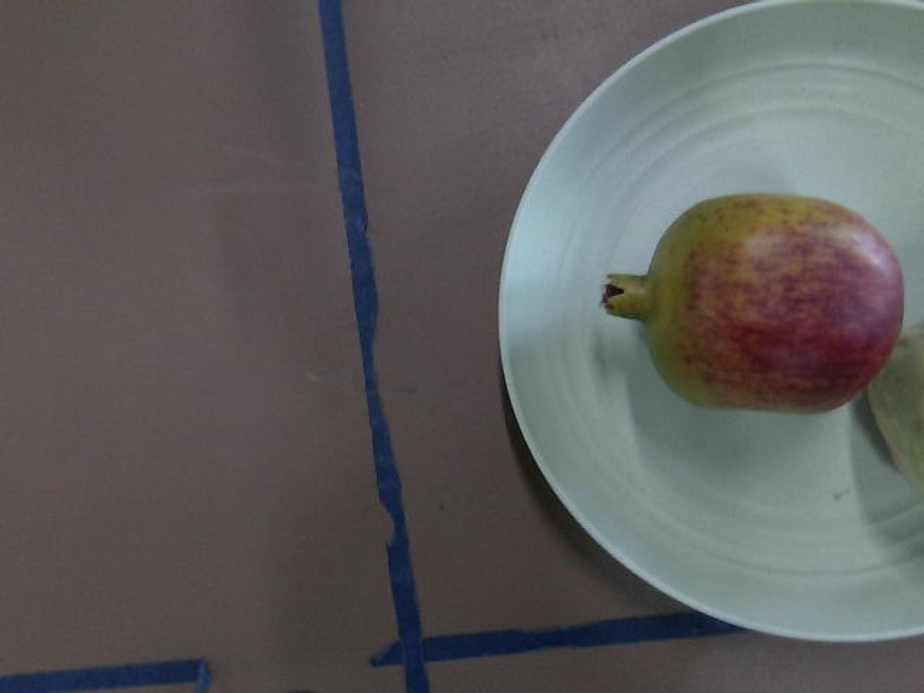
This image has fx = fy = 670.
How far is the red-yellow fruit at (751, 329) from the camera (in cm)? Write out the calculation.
Real size ≈ 6.5 cm
Edge pixels: (746, 408), (760, 193)
Size in pixels = √((760 - 746)² + (408 - 193)²) = 215 px
Depth = focal length · real size / size in pixels = 670 · 6.5 / 215 = 20.3 cm
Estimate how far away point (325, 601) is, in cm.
28.5
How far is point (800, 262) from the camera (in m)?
0.188
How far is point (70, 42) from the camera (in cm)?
30.6
